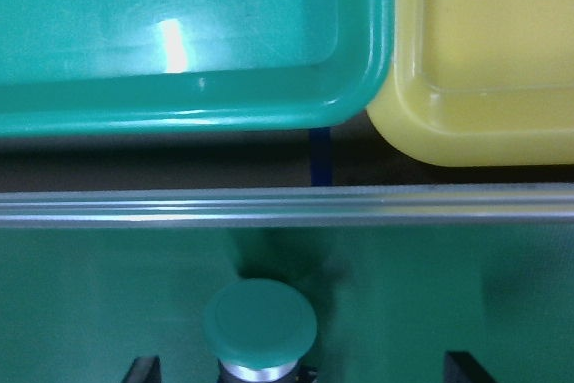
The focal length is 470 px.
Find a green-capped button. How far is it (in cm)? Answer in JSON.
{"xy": [259, 324], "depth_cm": 15.9}
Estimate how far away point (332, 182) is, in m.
0.22
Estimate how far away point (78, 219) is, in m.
0.18
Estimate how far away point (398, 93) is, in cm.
17.5
